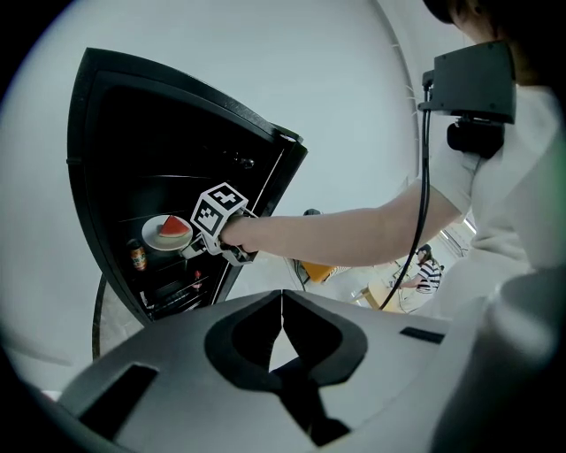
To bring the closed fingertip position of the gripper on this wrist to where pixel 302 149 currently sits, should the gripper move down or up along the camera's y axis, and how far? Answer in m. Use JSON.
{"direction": "up", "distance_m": 0.239}

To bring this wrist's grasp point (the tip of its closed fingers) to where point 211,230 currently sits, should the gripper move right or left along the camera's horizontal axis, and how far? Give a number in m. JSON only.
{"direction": "left", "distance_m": 0.139}

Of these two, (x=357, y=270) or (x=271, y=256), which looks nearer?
(x=271, y=256)

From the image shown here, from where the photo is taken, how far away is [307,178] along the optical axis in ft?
3.896

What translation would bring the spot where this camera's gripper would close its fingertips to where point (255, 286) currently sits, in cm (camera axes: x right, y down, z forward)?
(-25.5, 47.1, 98.0)

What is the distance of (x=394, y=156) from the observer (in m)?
1.536

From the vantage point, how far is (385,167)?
5.303ft

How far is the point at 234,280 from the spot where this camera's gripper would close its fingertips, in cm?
51.5

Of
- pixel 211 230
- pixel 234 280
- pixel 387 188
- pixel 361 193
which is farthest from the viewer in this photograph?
pixel 387 188

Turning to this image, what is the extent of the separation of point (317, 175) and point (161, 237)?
125.1 cm

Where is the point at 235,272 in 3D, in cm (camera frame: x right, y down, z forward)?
(-19.0, 18.7, 49.7)

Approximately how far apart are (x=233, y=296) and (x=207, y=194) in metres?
0.958

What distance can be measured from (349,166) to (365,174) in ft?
1.338

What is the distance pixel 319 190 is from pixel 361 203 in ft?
3.562

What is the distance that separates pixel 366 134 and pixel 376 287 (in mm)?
1671

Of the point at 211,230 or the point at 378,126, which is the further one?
the point at 378,126

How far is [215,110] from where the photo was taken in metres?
0.145

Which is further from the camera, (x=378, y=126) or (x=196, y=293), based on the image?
(x=378, y=126)

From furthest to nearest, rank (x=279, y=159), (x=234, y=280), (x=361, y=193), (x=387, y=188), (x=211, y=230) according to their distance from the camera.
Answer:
(x=387, y=188) > (x=361, y=193) > (x=234, y=280) > (x=279, y=159) > (x=211, y=230)

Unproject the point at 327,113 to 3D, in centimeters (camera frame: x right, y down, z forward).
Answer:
(33.9, -86.5, 82.1)

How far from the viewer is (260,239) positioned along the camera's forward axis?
23.1 centimetres

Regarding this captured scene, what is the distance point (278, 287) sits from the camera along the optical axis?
3.954ft

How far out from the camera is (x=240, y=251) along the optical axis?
0.269 m

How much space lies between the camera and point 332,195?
1528mm

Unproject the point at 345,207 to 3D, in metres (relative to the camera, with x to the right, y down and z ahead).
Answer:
(0.899, -0.271, 1.834)

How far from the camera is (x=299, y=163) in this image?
0.316 m

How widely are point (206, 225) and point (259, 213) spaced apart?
0.168 m
